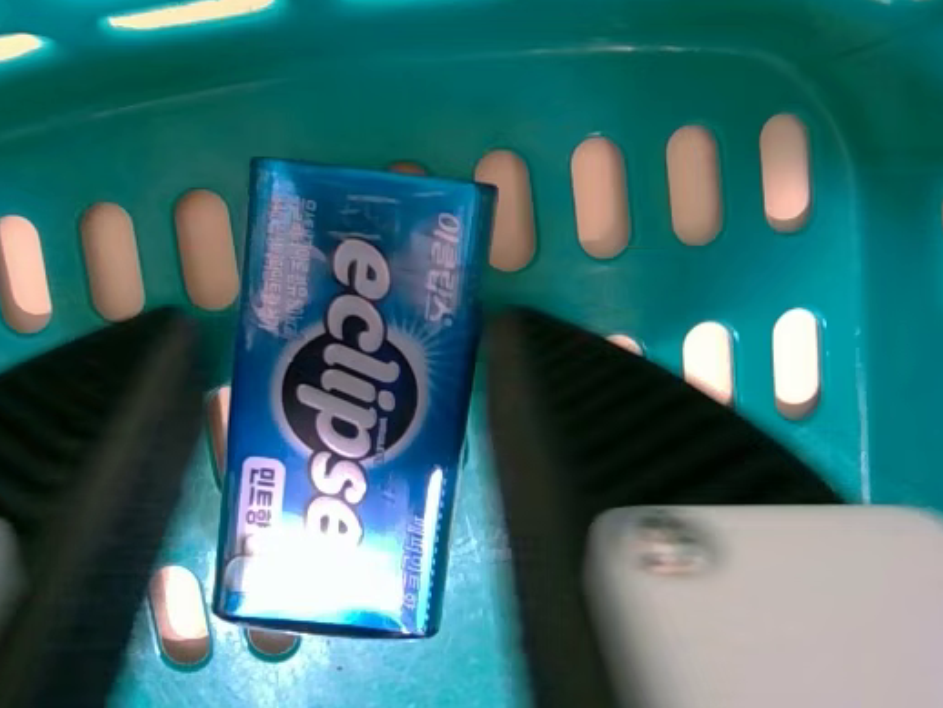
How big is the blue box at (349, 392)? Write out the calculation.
Real size ≈ 7.6 cm
Opposite edges: (322, 631), (374, 174)
Size in the image = sqrt((374 - 322)^2 + (631 - 174)^2) = 460 px
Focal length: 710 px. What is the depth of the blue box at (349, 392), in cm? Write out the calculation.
Distance from the camera = focal length * real size / size in the image = 710 * 7.6 / 460 = 11.7 cm
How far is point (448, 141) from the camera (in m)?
0.131
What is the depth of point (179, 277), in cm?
13.4
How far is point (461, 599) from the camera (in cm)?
14.3
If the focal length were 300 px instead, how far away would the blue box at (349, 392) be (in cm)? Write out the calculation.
Distance from the camera = focal length * real size / size in the image = 300 * 7.6 / 460 = 5.0 cm
